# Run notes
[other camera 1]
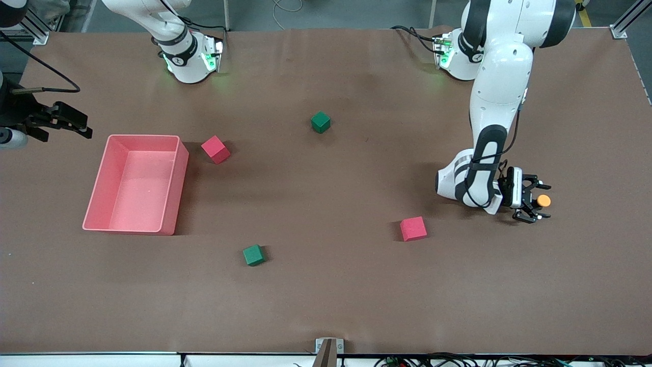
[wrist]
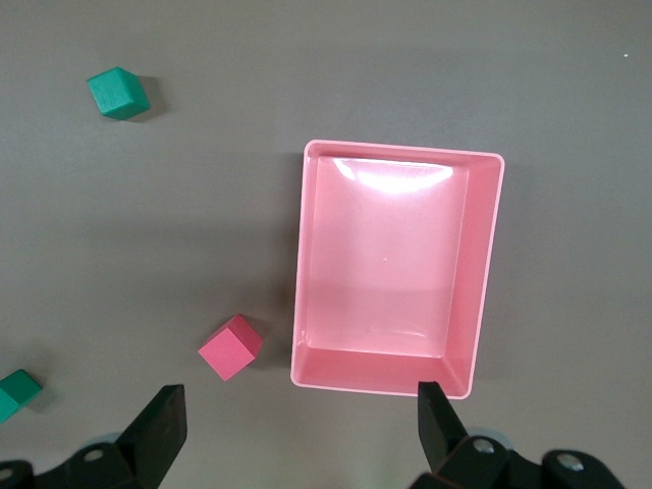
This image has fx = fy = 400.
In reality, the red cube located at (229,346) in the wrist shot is 3.4 in wide.
